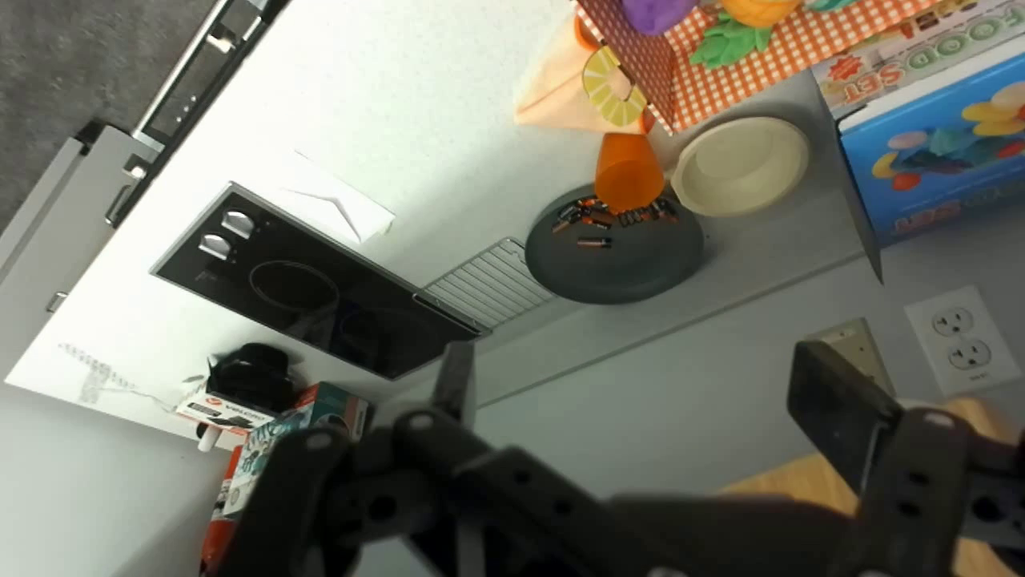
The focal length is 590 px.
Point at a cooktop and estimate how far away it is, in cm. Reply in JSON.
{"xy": [251, 259], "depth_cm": 92.7}
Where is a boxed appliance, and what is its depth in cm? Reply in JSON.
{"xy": [329, 407], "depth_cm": 126.1}
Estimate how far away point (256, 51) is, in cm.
63.9
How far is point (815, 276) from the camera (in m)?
0.762
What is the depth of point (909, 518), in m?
0.083
